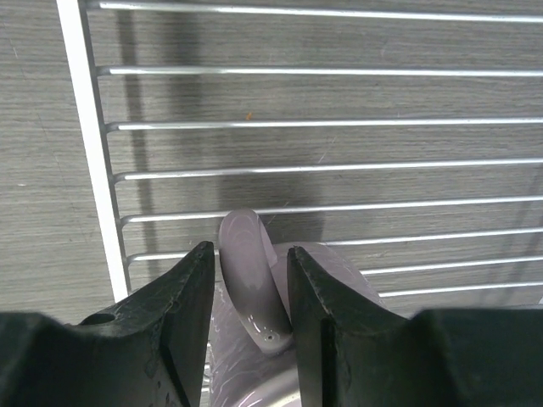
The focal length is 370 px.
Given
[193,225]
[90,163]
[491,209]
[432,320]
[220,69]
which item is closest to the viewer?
[432,320]

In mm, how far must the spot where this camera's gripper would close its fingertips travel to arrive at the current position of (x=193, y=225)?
98

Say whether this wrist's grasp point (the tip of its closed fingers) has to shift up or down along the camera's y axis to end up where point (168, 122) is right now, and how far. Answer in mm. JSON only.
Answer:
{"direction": "up", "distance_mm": 65}

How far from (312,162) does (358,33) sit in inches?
3.01

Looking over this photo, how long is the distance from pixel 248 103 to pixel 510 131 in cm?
17.9

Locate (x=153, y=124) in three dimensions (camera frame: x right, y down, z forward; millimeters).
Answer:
(-65, -44, 200)

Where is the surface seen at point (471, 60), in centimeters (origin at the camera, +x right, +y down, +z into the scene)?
(11.8, -8.4, 22.0)

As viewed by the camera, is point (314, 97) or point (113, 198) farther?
point (314, 97)

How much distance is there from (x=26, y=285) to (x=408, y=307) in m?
0.295

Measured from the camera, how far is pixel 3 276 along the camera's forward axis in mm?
228

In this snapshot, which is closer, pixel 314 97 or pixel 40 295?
pixel 314 97

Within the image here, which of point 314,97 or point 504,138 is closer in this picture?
point 314,97

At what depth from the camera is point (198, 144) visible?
0.695 feet

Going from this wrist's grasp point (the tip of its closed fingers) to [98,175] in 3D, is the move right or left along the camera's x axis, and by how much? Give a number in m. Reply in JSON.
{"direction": "left", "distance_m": 0.058}

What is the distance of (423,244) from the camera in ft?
0.938

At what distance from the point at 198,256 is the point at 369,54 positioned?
6.02 inches

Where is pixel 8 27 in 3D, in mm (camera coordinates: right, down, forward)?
(-123, -82, 165)

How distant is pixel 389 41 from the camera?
0.205m

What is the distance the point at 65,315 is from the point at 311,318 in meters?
0.235

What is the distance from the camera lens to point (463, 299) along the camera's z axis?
1.079ft

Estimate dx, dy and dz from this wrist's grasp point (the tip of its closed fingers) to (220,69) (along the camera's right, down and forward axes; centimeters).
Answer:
(-1.8, -9.0, 4.4)

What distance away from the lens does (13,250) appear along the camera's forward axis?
8.68 inches

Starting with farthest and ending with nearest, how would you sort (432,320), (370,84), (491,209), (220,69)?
(491,209) → (370,84) → (220,69) → (432,320)

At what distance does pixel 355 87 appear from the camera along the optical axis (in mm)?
214

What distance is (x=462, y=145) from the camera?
24.8 centimetres

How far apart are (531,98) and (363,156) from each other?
0.115 meters

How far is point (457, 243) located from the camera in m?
0.293
